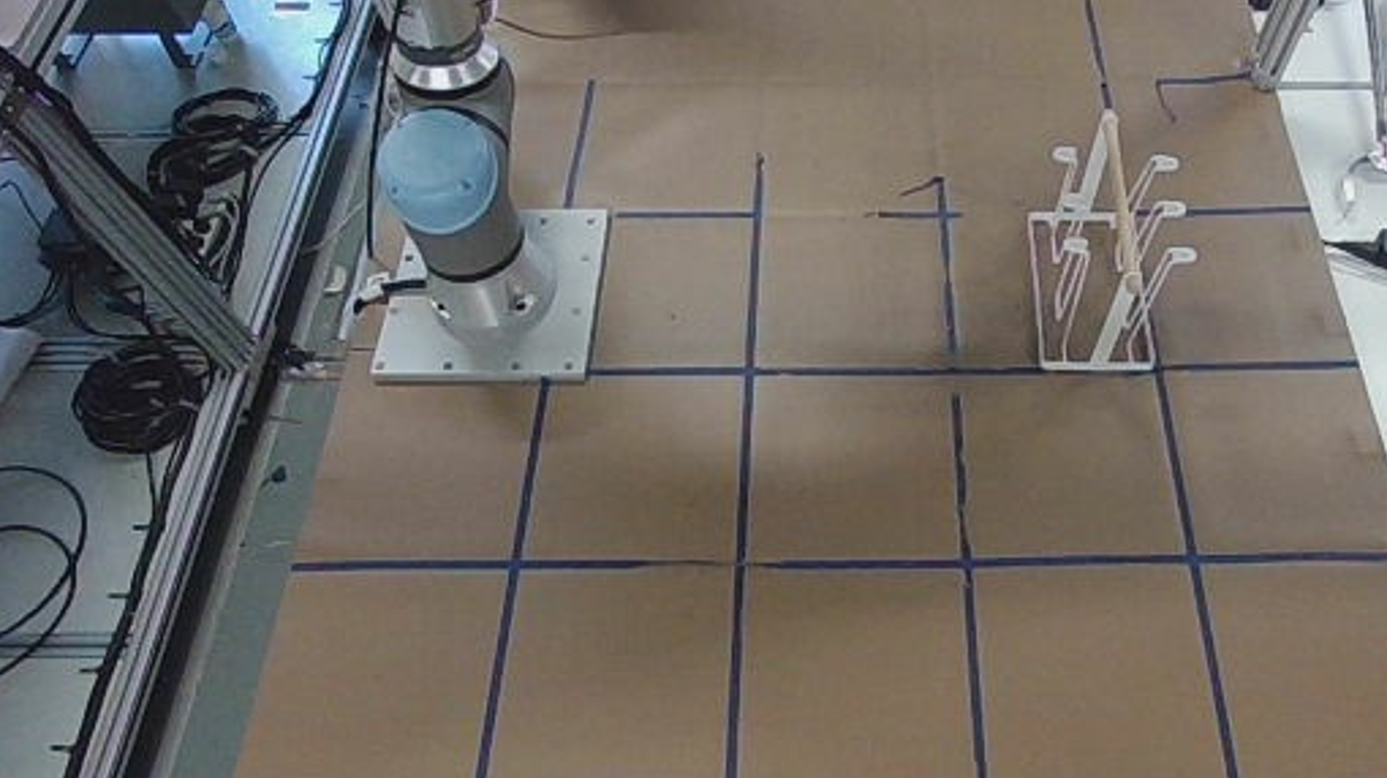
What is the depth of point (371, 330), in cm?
120.7
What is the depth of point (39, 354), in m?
1.959
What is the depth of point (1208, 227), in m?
1.277
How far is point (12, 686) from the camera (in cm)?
165.2
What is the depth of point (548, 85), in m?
1.415
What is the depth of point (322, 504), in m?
1.098
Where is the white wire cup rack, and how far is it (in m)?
(1094, 289), 1.223 m
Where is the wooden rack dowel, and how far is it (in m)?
(1129, 281), 1.031 m
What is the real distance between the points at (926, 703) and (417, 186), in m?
0.728
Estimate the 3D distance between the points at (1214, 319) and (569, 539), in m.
0.794
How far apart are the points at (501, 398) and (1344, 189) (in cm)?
115.9
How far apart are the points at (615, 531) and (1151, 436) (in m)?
0.603
